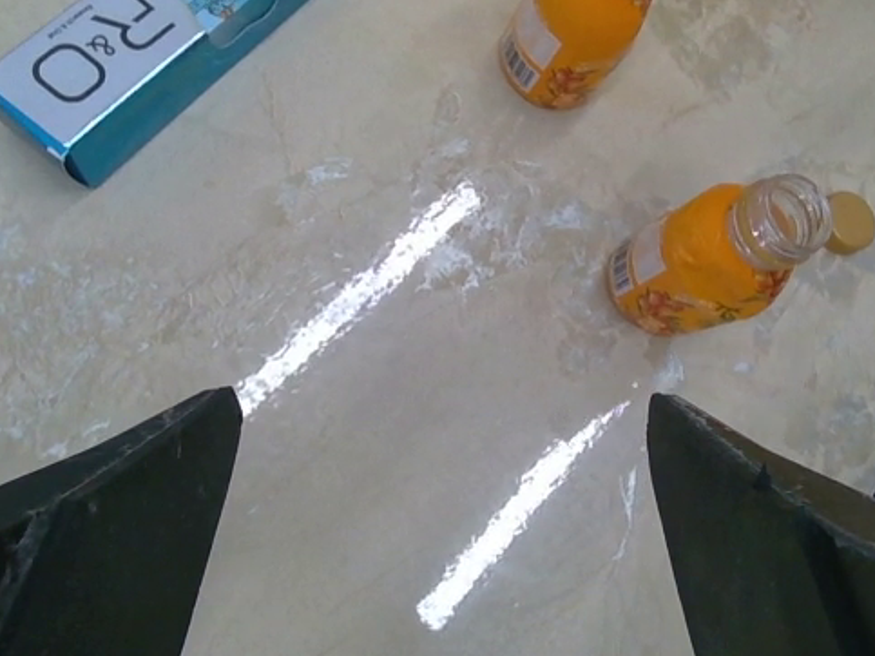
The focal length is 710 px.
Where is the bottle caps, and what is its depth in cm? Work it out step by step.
Position in the image: (850, 223)
Edge pixels: (849, 255), (853, 193)
Size in pixels = √((853 − 849)² + (255 − 193)²) = 62 px
Physical size ≈ 4.0 cm
Distance = focal length × physical size ÷ size in pixels = 710 × 4.0 ÷ 62 = 45.8 cm
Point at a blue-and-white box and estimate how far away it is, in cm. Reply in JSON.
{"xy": [160, 24], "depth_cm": 31.4}
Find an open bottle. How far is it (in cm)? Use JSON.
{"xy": [707, 252], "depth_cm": 31.5}
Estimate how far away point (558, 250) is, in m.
0.387
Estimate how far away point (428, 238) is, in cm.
36.7
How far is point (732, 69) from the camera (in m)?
0.459
